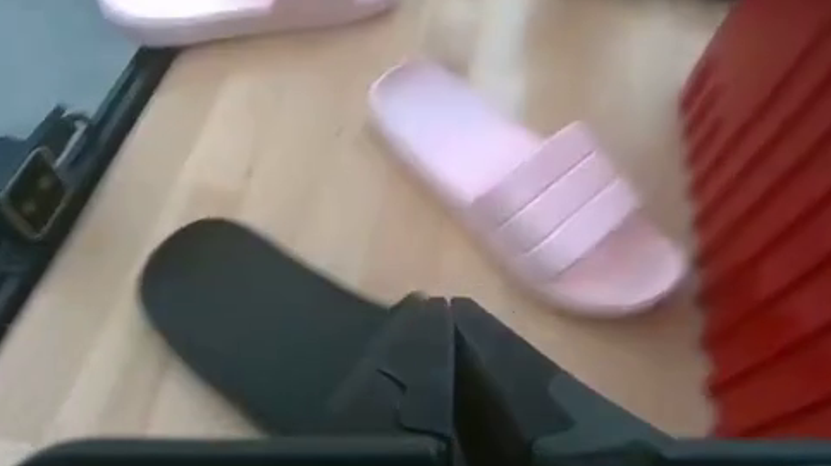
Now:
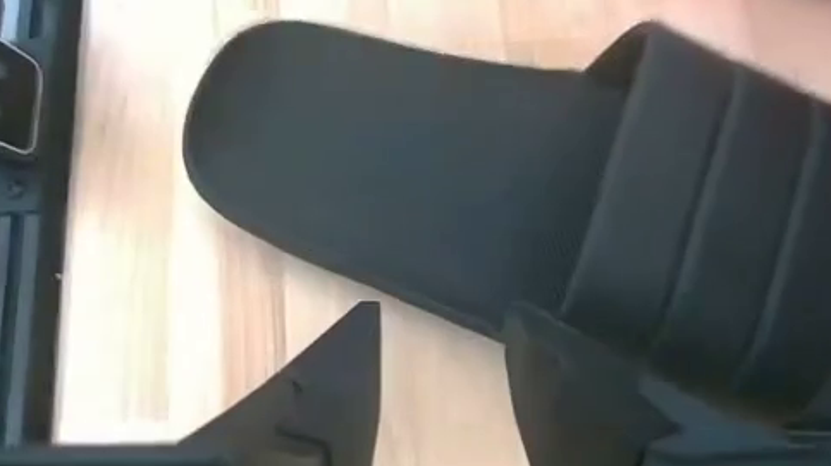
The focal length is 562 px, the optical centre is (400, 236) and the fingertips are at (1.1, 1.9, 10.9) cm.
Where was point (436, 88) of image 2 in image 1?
[301, 291]
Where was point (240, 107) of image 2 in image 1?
[186, 261]
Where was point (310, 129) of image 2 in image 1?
[221, 289]
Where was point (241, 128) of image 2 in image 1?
[182, 274]
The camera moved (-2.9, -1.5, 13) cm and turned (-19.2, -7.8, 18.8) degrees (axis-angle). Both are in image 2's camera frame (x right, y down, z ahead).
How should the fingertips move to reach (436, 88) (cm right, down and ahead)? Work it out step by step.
Same point in image 1: (301, 291)
Lens distortion: small
With the camera's turn undone = (301, 291) rotated by (19.2, 7.8, -18.8) degrees = (369, 121)
Parallax in x = 369 - 436 = -67 px
Pixels from centre = 369 - 400 = -31 px
Depth = (focal length * move right - pixels from centre * move ahead) / parallax = (562 * (-2.9) - (-31) * 13) / (-67) = (-1629.8 - (-403)) / (-67) = -1226.8 / (-67) = 18.3 cm
Right of the camera = (x - centre x) * depth / focal length = (436 - 400) * 18.3 / 562 = 1.2 cm
Down from the camera = (y - centre y) * depth / focal length = (88 - 236) * 18.3 / 562 = -4.8 cm
From the fingertips = (right, down, depth) - fingertips = (1.2, -4.8, 18.3) - (1.1, 1.9, 10.9) = (0.1, -6.7, 7.4) cm
Between the fingers? no
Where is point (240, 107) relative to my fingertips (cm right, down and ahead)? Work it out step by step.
Same point in image 1: (186, 261)
Lens distortion: small, but the shift is too small to rely on once the turn is undone
Depth by eye: about 19.6 cm
Right of the camera = (x - centre x) * depth / focal length = (240 - 400) * 19.6 / 562 = -5.6 cm
Down from the camera = (y - centre y) * depth / focal length = (107 - 236) * 19.6 / 562 = -4.5 cm
From the fingertips = (right, down, depth) - fingertips = (-5.6, -4.5, 19.6) - (1.1, 1.9, 10.9) = (-6.7, -6.4, 8.7) cm
Between the fingers? no
